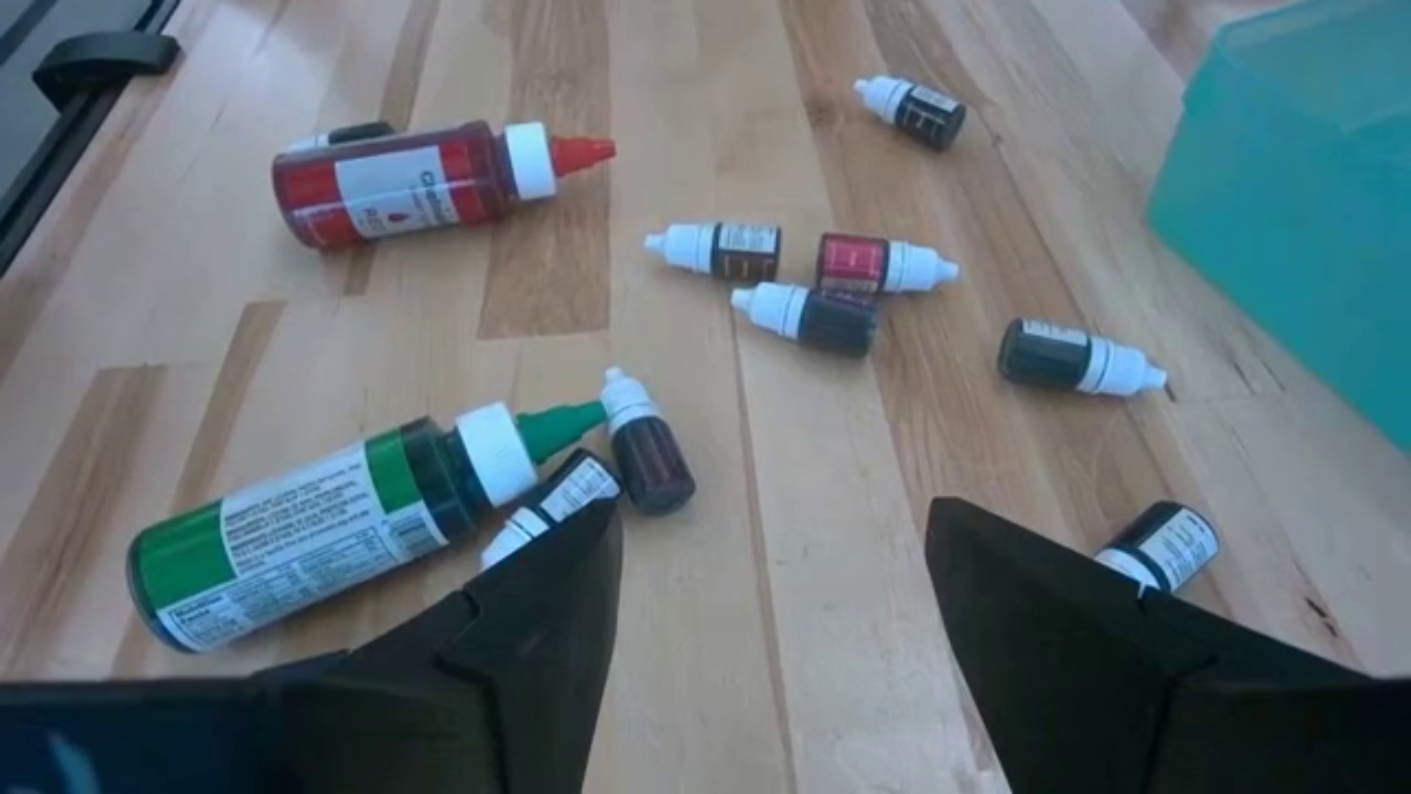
### To bring the red bottle at pixel [364, 188] to the middle of the view, should the viewport pan left or right?
left

### Using top-left origin pixel coordinates, which of the green-labelled bottle at pixel [243, 561] or the red bottle at pixel [364, 188] has the maximum vertical coordinate?
the green-labelled bottle

